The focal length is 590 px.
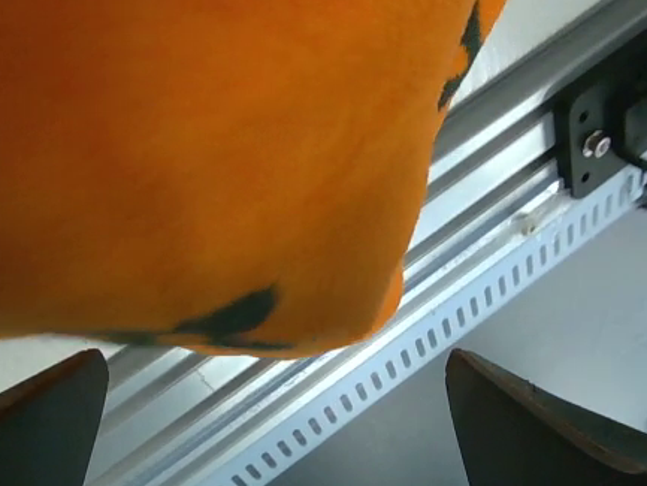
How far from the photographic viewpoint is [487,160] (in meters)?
0.307

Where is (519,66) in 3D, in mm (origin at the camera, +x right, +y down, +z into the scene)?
(92, -83, 293)

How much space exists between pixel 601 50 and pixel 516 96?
0.175ft

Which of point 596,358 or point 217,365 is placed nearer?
point 217,365

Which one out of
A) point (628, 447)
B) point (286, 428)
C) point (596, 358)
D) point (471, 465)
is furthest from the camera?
point (596, 358)

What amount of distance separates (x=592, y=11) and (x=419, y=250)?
139 millimetres

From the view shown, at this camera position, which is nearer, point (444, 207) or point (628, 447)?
point (628, 447)

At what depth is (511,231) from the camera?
344 mm

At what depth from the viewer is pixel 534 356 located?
0.423m

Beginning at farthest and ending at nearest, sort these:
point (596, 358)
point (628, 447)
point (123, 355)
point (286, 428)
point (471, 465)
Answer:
point (596, 358), point (286, 428), point (123, 355), point (471, 465), point (628, 447)

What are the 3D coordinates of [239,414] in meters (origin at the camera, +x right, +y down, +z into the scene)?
(-0.044, 0.090, 0.298)

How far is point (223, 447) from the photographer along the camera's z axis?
30.3cm

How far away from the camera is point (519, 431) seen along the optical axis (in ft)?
0.345

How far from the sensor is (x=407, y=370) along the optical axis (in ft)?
1.172

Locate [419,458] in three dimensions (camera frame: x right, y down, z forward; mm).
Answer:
(68, 154, 412)

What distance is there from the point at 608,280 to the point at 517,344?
8.2cm

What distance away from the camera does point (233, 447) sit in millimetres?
307

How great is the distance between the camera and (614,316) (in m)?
0.455

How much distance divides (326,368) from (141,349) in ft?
0.353

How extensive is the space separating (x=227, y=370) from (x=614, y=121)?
0.802ft

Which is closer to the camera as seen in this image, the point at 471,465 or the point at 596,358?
the point at 471,465

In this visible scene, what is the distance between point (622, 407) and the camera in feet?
1.777

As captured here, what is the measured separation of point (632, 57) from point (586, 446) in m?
0.284
